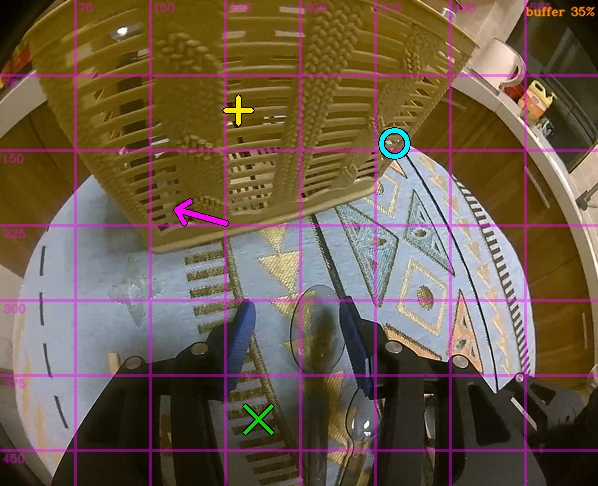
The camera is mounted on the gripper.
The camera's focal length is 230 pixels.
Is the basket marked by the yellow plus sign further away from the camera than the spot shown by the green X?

No.

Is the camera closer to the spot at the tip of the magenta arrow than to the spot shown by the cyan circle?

Yes.

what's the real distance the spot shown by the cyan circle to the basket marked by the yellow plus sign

In the real scene, the spot shown by the cyan circle and the basket marked by the yellow plus sign are separated by 0.105 m, point to point.

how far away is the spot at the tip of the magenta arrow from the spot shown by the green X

Measured in 3D, the distance from the spot shown by the green X to the spot at the tip of the magenta arrow is 0.122 m.

